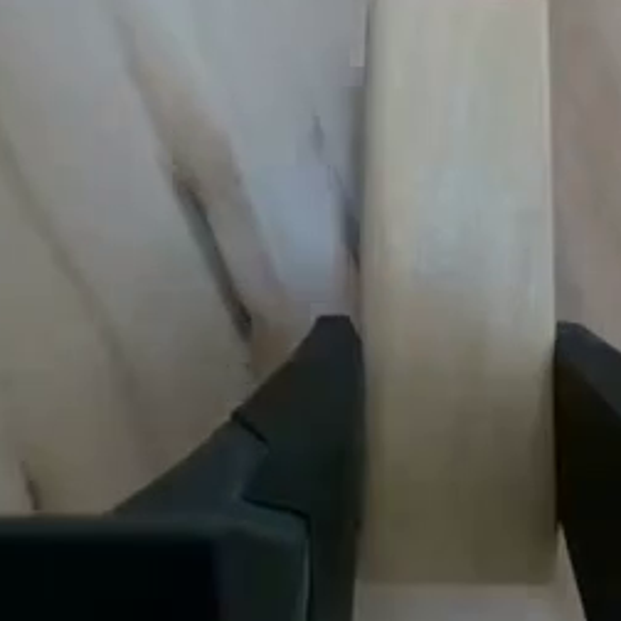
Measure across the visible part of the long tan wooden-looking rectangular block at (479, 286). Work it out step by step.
True size ≈ 2.4 cm
Edge pixels: (363, 286), (552, 287)
Size in the image = √((552 − 363)² + (287 − 286)²) = 189 px
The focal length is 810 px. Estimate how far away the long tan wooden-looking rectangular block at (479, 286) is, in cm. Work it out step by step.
Distance = focal length × true size ÷ size in the image = 810 × 2.4 ÷ 189 = 10.3 cm
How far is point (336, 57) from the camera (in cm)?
13.6
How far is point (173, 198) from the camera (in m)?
0.129
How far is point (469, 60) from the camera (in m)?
0.107
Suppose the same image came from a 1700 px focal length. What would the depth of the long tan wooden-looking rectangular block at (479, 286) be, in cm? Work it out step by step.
Distance = focal length × true size ÷ size in the image = 1700 × 2.4 ÷ 189 = 21.6 cm
